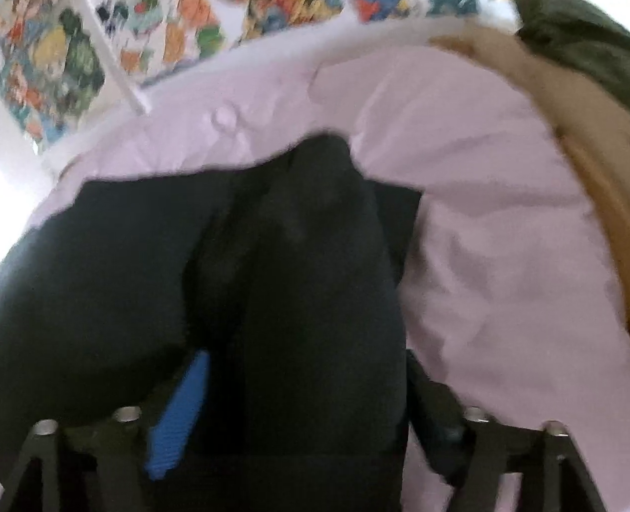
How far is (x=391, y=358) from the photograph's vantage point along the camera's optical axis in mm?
83

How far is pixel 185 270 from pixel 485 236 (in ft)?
0.578

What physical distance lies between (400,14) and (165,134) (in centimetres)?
53.9

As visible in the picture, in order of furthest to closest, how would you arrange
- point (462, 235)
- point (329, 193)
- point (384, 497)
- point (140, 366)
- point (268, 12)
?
1. point (268, 12)
2. point (462, 235)
3. point (329, 193)
4. point (140, 366)
5. point (384, 497)

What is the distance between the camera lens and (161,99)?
0.574 meters

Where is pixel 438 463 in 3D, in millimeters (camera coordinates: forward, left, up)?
(61, -33, -53)

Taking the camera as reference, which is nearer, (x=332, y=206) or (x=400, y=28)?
(x=332, y=206)

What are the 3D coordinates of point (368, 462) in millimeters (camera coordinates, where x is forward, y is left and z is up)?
(65, -14, -53)

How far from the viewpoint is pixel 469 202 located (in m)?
0.198

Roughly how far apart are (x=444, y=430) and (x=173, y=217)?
148 mm

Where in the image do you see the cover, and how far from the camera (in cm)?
(506, 248), 16.7 cm

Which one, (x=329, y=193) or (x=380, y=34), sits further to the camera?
(x=380, y=34)

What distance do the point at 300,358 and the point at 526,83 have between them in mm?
450

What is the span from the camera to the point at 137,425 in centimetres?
6.1

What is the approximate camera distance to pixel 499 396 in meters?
0.120

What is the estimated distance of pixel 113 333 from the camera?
0.105 metres

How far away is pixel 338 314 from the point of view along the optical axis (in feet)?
0.295

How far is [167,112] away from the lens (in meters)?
0.465
